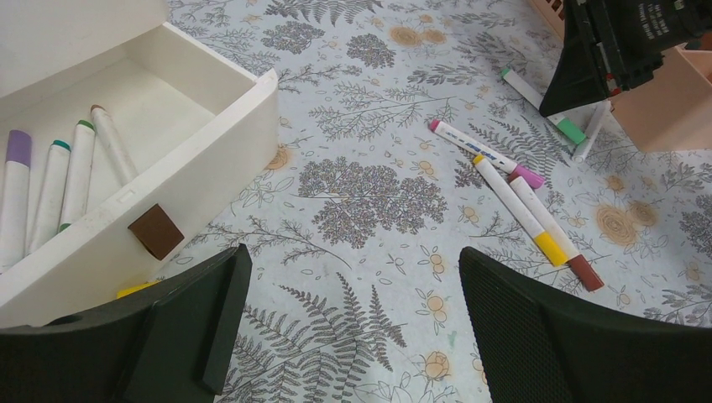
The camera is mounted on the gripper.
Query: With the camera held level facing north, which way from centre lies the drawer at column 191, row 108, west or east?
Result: west
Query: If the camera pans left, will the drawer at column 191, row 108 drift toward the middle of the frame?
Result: yes
